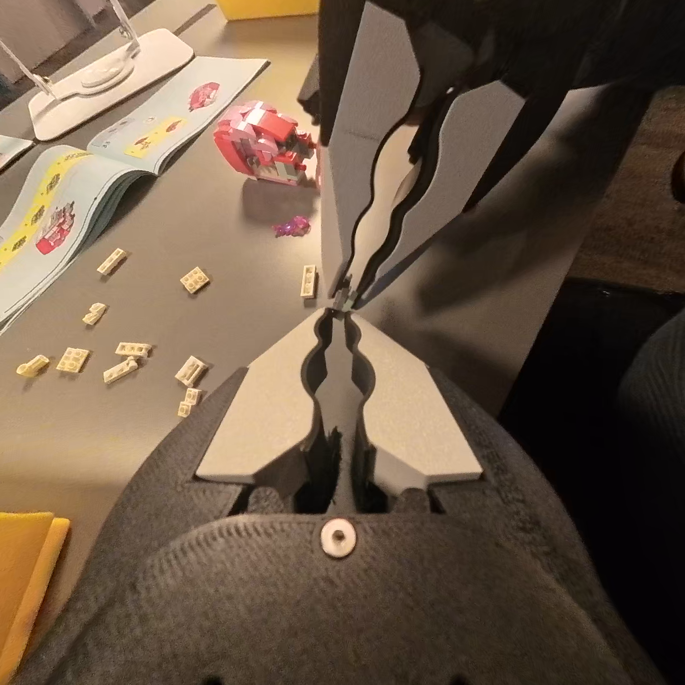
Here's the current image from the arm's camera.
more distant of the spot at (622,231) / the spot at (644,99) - the spot at (622,231)
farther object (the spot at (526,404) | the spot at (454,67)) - the spot at (526,404)
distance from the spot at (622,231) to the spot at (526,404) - 103.7cm
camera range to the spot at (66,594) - 14.2cm
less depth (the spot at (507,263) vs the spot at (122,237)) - the spot at (507,263)
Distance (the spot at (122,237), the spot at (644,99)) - 41.2cm
